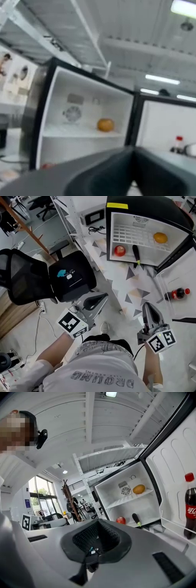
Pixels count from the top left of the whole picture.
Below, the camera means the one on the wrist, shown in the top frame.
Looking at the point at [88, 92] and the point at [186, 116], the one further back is the point at [88, 92].
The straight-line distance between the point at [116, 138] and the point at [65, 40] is 143.6 cm.
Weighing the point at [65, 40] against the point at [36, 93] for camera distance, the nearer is the point at [36, 93].
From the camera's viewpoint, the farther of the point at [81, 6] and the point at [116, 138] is the point at [81, 6].
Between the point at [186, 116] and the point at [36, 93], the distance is 56.9 cm.
